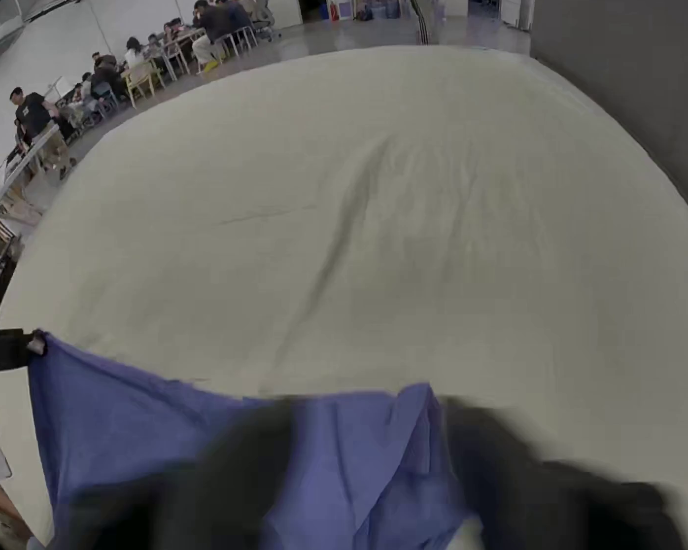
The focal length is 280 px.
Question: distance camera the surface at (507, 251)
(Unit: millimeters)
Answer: Roughly 265 mm

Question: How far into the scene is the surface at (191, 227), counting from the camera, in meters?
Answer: Roughly 0.37 m

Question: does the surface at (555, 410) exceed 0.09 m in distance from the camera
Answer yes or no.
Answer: Yes

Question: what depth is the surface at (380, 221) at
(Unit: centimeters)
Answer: Roughly 31 cm

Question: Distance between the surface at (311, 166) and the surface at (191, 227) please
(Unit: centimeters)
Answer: Roughly 20 cm

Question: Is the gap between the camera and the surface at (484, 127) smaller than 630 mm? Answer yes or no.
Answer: Yes

